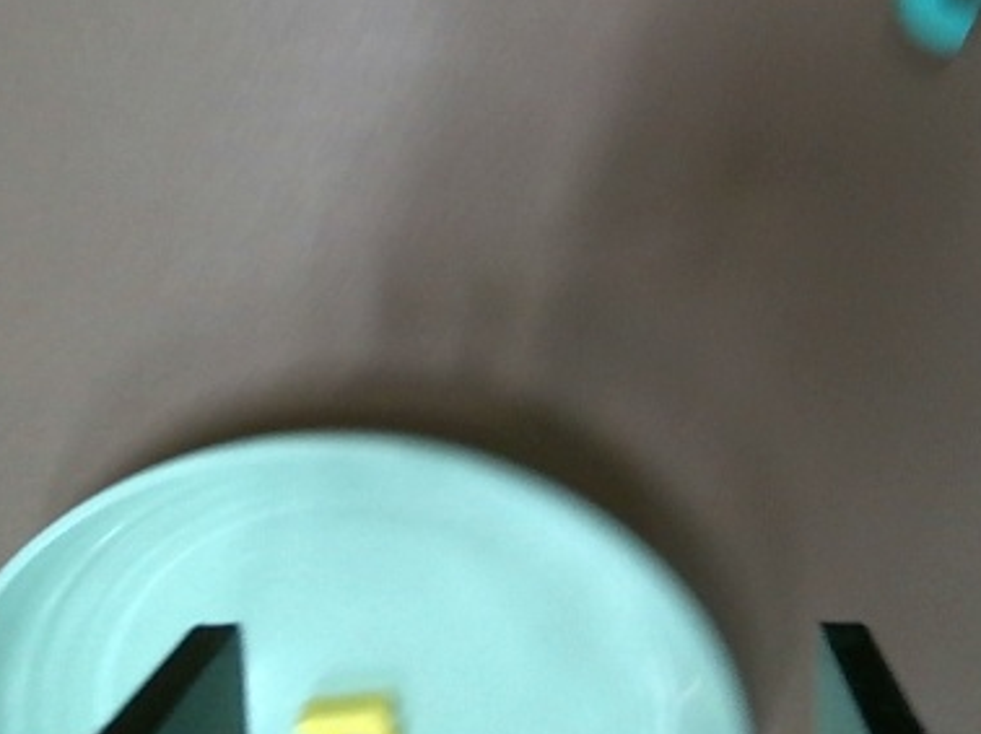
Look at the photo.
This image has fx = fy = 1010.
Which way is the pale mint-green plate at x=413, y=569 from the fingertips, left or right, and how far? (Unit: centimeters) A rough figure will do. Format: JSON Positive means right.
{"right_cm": -3}
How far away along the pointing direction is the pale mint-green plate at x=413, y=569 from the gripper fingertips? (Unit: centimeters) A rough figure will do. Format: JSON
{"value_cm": 8}
